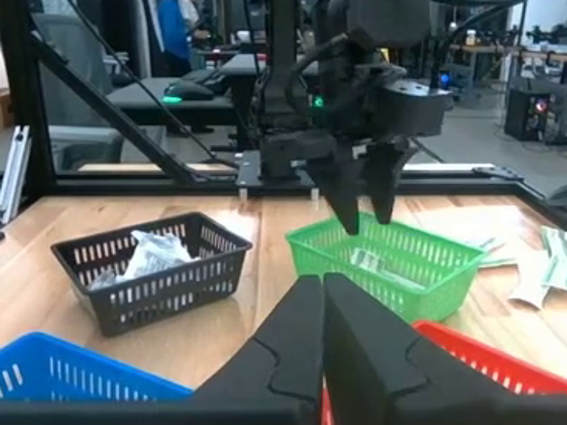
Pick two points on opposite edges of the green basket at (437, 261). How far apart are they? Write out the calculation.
True span ~ 17.0 cm
Opposite edges: (286, 235), (466, 292)
Span in pixels = sqrt((466 - 286)**2 + (292 - 235)**2) = 189 px
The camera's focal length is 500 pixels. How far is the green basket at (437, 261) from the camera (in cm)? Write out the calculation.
Distance from the camera = focal length * true span / span in pixels = 500 * 17.0 / 189 = 45.0 cm
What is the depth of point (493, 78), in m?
4.41
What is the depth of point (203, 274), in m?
0.45
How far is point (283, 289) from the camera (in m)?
0.50
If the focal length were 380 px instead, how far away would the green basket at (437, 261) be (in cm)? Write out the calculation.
Distance from the camera = focal length * true span / span in pixels = 380 * 17.0 / 189 = 34.2 cm
